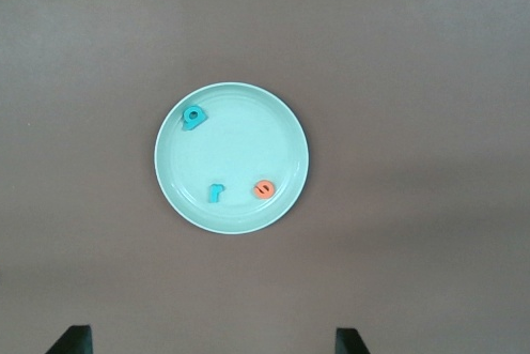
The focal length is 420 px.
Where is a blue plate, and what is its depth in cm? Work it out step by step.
Pixel: (229, 137)
Edges: (155, 158), (308, 158)
Apparent size = 308 - 155 = 153 px
True size ≈ 19.9 cm
Distance from the camera = focal length · true size / apparent size = 420 · 19.9 / 153 = 54.6 cm
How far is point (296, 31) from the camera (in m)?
0.520
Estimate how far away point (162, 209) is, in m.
0.579
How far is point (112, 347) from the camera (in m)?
0.635
